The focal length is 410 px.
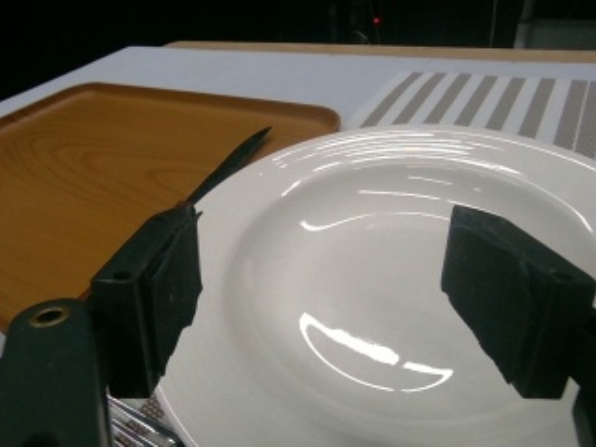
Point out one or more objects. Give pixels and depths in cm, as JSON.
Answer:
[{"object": "plate", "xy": [416, 243], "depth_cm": 20.6}]

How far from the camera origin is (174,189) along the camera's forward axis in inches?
11.29

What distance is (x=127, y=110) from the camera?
1.395 feet

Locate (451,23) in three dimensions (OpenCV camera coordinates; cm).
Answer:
(60.2, -78.6, 159.0)

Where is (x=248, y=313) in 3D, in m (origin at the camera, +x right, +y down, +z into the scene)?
(-0.021, 0.039, 0.176)

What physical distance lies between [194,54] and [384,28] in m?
1.431

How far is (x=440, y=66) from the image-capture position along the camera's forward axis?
0.410 meters

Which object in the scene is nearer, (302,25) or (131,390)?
(131,390)

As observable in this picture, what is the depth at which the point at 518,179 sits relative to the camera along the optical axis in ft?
0.655

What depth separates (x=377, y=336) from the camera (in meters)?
0.170

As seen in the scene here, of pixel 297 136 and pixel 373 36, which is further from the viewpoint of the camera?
pixel 373 36

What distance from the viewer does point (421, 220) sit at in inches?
8.46

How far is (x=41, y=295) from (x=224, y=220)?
0.113 meters

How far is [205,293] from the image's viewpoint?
16.9 cm

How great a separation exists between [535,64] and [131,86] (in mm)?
423

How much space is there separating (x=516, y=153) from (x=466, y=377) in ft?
0.392

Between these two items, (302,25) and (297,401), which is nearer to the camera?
(297,401)

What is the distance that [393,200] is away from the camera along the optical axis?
0.225 m
